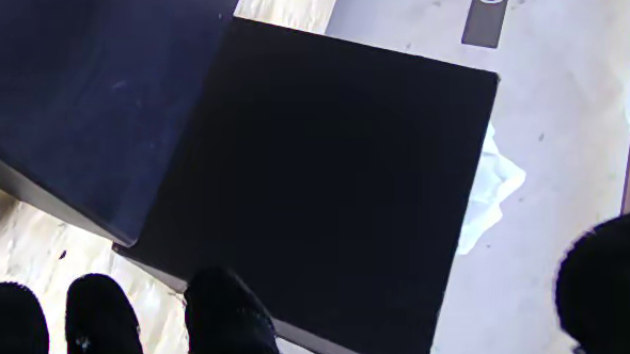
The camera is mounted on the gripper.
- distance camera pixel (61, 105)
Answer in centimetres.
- 13.5 cm or so.
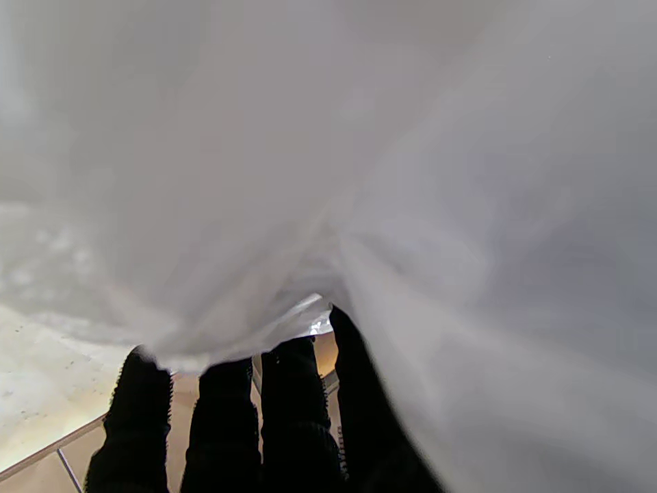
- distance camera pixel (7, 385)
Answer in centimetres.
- 36.6 cm or so.
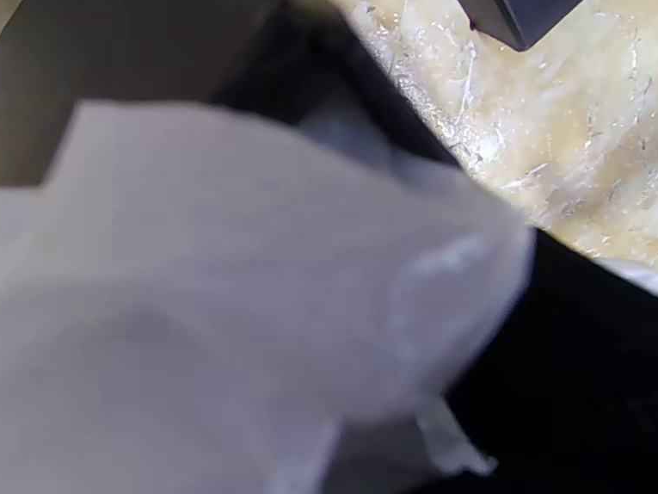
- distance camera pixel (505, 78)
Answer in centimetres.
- 25.1 cm or so.
